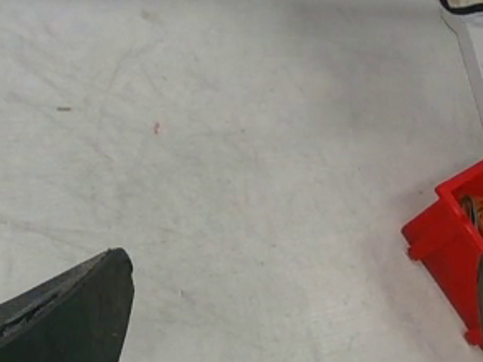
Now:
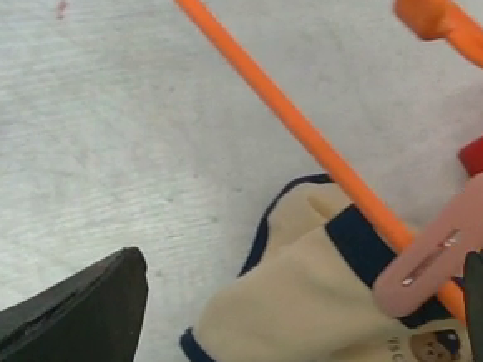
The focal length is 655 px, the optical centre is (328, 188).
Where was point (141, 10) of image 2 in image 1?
[206, 133]
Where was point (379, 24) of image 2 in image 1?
[345, 150]
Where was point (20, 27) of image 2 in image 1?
[131, 137]
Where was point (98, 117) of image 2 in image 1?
[184, 195]
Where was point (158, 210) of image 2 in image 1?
[226, 255]
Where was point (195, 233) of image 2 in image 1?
[250, 271]
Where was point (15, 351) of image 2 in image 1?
on the gripper
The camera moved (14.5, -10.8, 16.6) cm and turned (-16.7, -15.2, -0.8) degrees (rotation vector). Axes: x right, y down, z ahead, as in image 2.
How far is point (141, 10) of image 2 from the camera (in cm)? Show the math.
In image 1: (206, 133)
Lens distortion: small
Without the rotation = (206, 133) rotated by (16.7, 15.2, 0.8) degrees = (382, -69)
Disparity in x = 382 - 141 = 241 px
Pixels from centre = 382 - 328 = 54 px
Depth = (focal length * move right - pixels from centre * move ahead) / disparity = (655 * 14.5 - 54 * 16.6) / 241 = (9497.5 - 896.4) / 241 = 8601.1 / 241 = 35.7 cm
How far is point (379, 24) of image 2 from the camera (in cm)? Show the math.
In image 1: (345, 150)
Lens distortion: small
Without the rotation = (345, 150) rotated by (16.7, 15.2, 0.8) degrees = (535, -57)
Disparity in x = 535 - 379 = 156 px
Pixels from centre = 535 - 328 = 207 px
Depth = (focal length * move right - pixels from centre * move ahead) / disparity = (655 * 14.5 - 207 * 16.6) / 156 = (9497.5 - 3436.2) / 156 = 6061.3 / 156 = 38.9 cm
